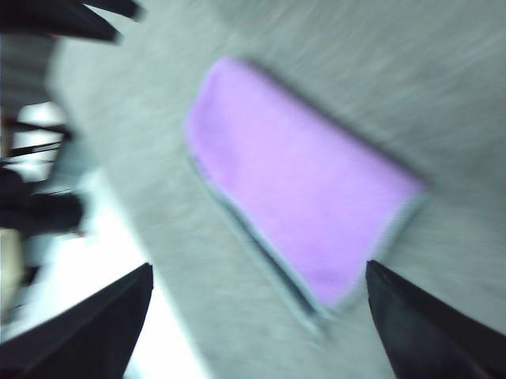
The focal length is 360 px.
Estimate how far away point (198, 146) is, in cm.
33.9
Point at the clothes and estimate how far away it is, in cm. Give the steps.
Position in the image: (301, 181)
Edges: (250, 222), (323, 119)
Span in pixels = sqrt((323 - 250)**2 + (222 - 119)**2) = 126 px
Real span ~ 10.6 cm
Distance from the camera = focal length * real span / span in pixels = 360 * 10.6 / 126 = 30.3 cm
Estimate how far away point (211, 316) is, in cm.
33.8
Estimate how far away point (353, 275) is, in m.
0.24
